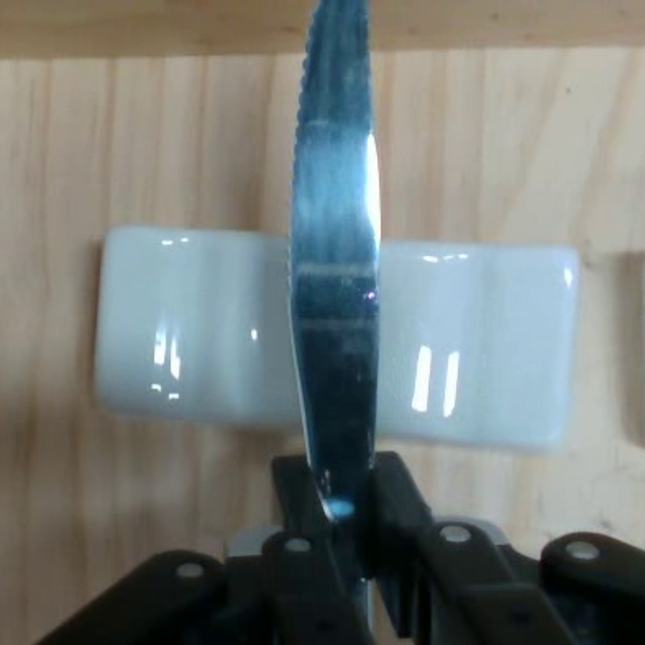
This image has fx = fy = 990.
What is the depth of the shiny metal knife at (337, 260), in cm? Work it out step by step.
Real size: about 1.5 cm
Edges: (291, 260), (378, 260)
Size in pixels = 378 - 291 = 87 px
Distance from the camera = focal length * real size / size in pixels = 990 * 1.5 / 87 = 17.1 cm
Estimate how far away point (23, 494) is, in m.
0.237
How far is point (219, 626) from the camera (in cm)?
13.7
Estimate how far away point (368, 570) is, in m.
0.183
